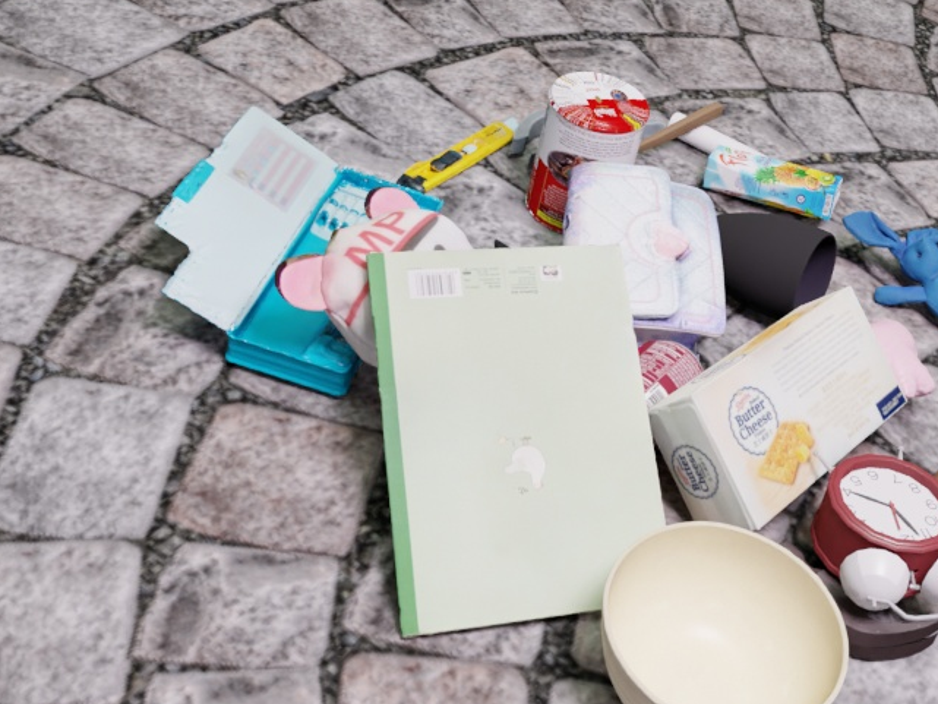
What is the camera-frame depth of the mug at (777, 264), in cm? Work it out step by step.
Edges: (722, 261), (835, 261)
Physical size across the view ≈ 9.6 cm
Size in pixels = 835 - 722 = 113 px
Focal length ≈ 1340 px
Distance from the camera = focal length · physical size / size in pixels = 1340 · 9.6 / 113 = 113.8 cm
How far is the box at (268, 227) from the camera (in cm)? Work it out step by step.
Edges: (250, 109), (342, 395)
Physical size across the view ≈ 23.0 cm
Size in pixels = √((342 - 250)² + (395 - 109)²) = 300 px
Distance from the camera = focal length · physical size / size in pixels = 1340 · 23.0 / 300 = 102.7 cm
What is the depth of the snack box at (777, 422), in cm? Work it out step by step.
Edges: (674, 483), (882, 345)
Physical size across the view ≈ 18.2 cm
Size in pixels = √((882 - 674)² + (483 - 345)²) = 250 px
Distance from the camera = focal length · physical size / size in pixels = 1340 · 18.2 / 250 = 97.6 cm
